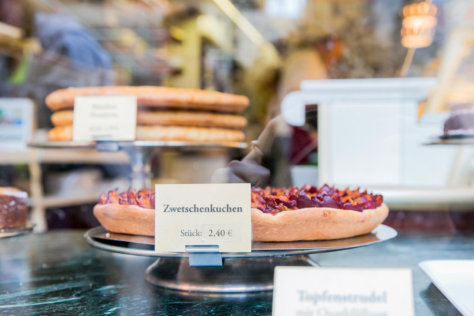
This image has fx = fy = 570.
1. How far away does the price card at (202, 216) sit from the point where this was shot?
20.0 in.
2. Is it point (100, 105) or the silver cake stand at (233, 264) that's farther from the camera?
Point (100, 105).
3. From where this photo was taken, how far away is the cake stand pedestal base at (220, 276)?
23.0 in.
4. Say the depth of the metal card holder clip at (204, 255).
20.1 in.
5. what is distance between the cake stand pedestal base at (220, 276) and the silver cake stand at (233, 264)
0.7 in.
